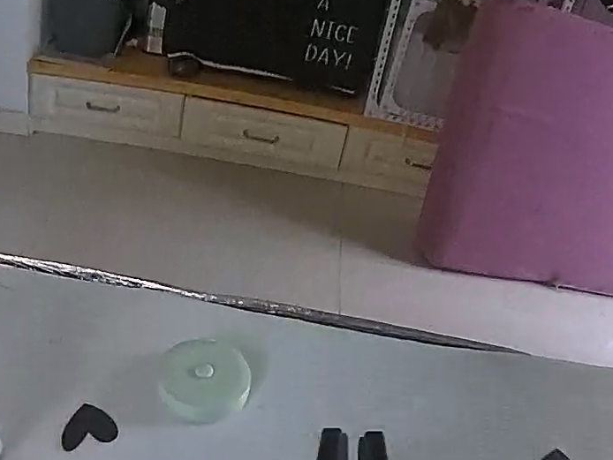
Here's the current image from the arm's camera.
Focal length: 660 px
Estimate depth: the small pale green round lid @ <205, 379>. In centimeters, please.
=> 33.8 centimeters
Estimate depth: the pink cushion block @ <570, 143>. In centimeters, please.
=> 162.5 centimeters
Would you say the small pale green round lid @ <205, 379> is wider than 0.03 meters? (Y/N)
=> Y
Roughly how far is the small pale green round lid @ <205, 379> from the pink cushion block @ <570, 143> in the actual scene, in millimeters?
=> 1500 millimeters
